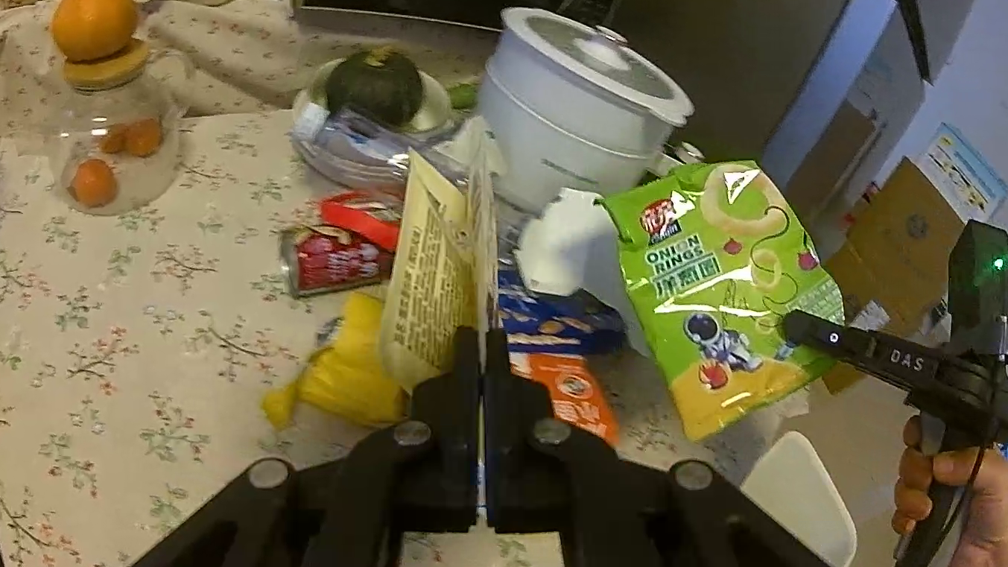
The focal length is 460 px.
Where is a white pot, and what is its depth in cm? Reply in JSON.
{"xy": [575, 116], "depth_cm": 41.7}
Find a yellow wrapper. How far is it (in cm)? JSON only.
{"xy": [344, 377], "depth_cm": 27.2}
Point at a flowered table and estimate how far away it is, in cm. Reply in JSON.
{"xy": [128, 295], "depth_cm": 26.4}
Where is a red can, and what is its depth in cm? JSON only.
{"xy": [337, 261], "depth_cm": 31.9}
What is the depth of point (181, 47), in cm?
41.8
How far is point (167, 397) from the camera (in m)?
0.229
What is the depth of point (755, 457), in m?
0.346
